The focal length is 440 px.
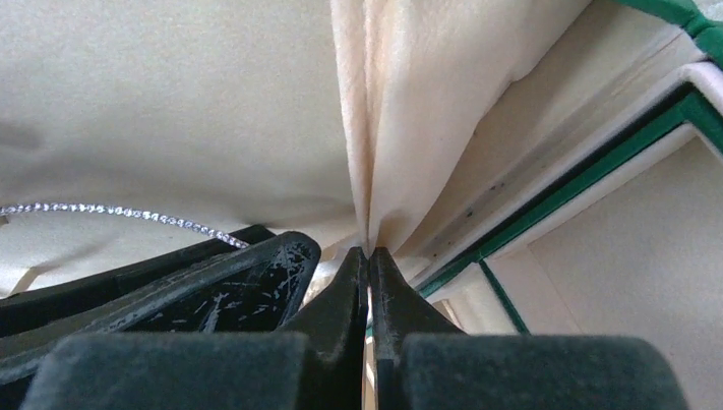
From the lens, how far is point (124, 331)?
9.9cm

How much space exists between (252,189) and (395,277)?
5.0 centimetres

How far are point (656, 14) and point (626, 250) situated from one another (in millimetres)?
55

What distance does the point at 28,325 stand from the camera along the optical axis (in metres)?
0.113

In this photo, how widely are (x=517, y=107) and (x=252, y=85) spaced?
0.198 ft

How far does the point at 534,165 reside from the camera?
102mm

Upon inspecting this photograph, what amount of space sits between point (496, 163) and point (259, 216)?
0.250 feet

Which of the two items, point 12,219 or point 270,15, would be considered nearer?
point 270,15

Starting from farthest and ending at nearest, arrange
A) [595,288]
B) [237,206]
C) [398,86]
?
[237,206]
[595,288]
[398,86]

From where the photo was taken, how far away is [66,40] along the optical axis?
86 mm

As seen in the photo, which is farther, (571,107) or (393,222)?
(393,222)

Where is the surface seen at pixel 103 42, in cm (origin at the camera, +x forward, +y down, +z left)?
(8.7, -3.2, 5.0)

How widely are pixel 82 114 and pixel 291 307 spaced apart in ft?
0.243

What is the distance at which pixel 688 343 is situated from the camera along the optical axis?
0.097 meters

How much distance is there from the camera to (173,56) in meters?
0.091

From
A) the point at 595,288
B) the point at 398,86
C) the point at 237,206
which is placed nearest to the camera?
the point at 398,86

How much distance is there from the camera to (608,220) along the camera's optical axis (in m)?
0.104

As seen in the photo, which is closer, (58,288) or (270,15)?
(270,15)

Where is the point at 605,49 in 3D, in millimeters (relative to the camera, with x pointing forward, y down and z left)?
(82, -29, -46)

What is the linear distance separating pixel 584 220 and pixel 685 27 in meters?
0.050

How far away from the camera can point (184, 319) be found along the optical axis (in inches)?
4.36

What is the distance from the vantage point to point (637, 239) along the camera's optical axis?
10.0 cm

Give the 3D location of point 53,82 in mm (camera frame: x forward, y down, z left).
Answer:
(92, -25, 63)
